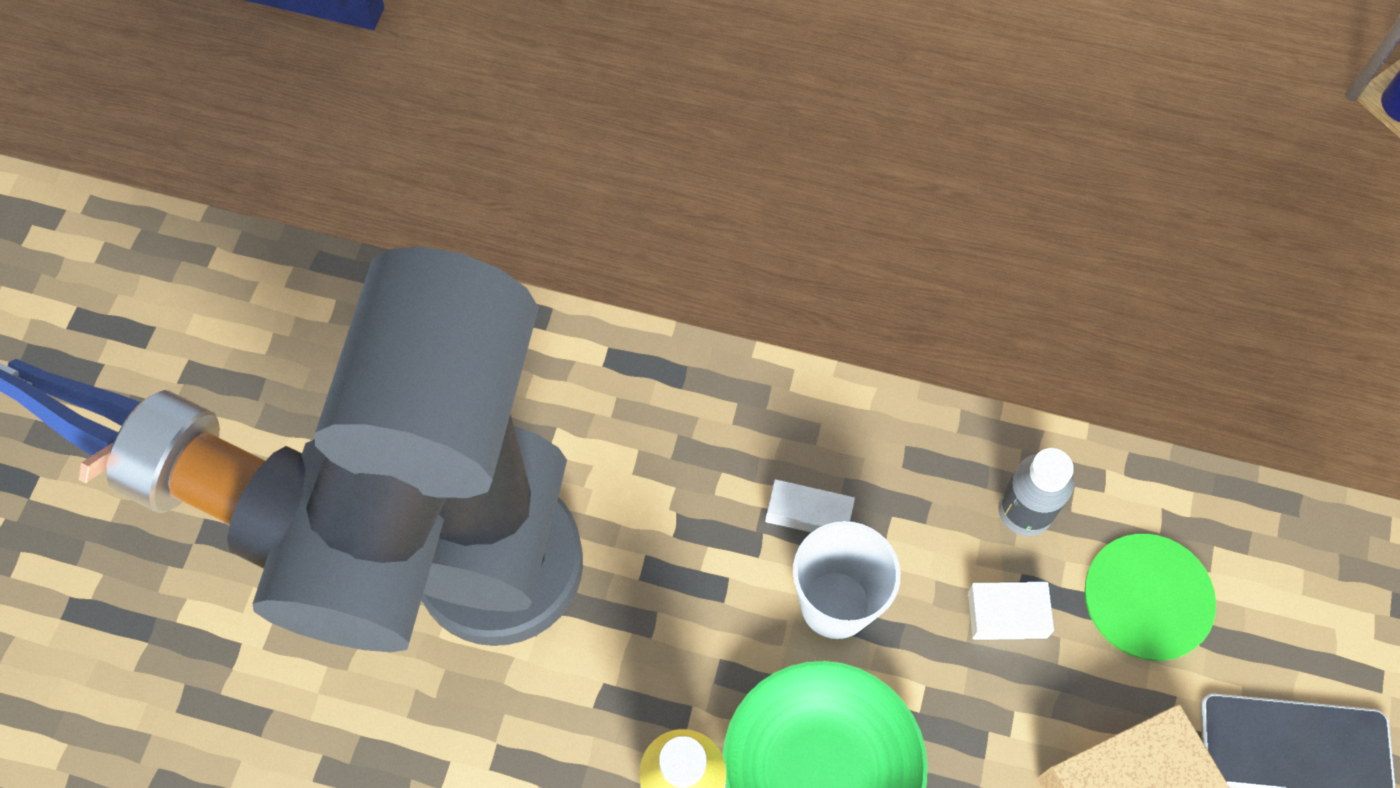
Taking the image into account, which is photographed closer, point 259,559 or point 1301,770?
point 259,559

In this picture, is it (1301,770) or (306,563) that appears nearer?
(306,563)

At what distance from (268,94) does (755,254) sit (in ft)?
2.47

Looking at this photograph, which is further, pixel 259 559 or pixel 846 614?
pixel 846 614

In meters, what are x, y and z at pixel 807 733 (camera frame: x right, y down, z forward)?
(0.082, 0.259, 1.118)

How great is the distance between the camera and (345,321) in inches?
49.66

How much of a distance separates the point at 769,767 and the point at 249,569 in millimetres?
441

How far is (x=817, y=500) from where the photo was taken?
1177mm

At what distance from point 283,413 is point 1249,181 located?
146.4cm

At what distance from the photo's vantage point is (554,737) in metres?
1.12

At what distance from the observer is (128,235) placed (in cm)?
129.4

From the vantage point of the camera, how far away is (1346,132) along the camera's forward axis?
6.986ft

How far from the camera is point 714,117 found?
2.13 metres

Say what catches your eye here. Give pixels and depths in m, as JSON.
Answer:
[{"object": "bottle", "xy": [682, 762], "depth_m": 0.953}, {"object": "box", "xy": [807, 507], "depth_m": 1.175}]

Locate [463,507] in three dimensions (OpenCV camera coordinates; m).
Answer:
(-0.151, 0.073, 0.936)

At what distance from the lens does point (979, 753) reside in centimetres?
111.7

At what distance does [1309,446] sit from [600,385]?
3.687 feet

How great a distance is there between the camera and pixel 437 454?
797 millimetres
